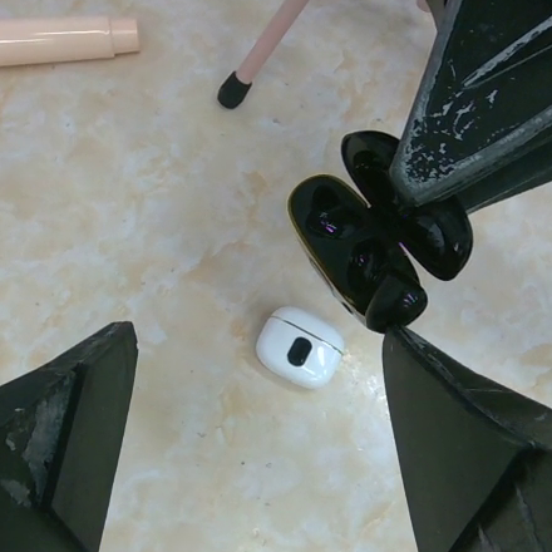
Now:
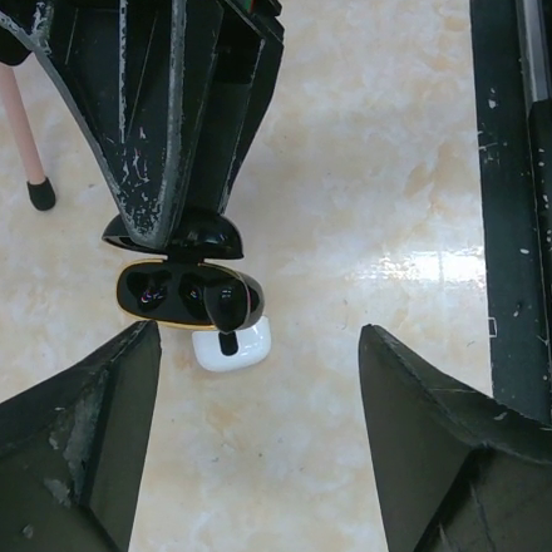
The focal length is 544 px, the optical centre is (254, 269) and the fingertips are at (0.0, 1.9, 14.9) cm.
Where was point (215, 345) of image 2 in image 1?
[283, 344]
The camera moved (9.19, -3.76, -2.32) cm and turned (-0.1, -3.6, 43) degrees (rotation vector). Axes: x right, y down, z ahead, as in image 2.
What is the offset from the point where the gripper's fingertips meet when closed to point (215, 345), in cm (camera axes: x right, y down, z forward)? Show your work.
In image 1: (283, 344)
Lens distortion: small
Without the rotation = (283, 344) rotated by (0.1, 3.6, -43) degrees = (358, 291)
Shift in x = 358 - 215 = 143 px
Pixels from centre = 358 - 254 = 104 px
Depth = (focal length * move right - pixels from centre * move ahead) / shift = (544 * 9.19 - 104 * (-2.32)) / 143 = (4999.36 - (-241.28)) / 143 = 5240.64 / 143 = 36.6 cm
Right of the camera = (x - centre x) * depth / focal length = (215 - 254) * 36.6 / 544 = -2.6 cm
Down from the camera = (y - centre y) * depth / focal length = (345 - 269) * 36.6 / 544 = 5.1 cm
Offset = (right, down, depth) - fingertips = (-2.6, 5.1, 36.6) - (0.0, 1.9, 14.9) = (-2.6, 3.2, 21.7) cm
Between the fingers? no
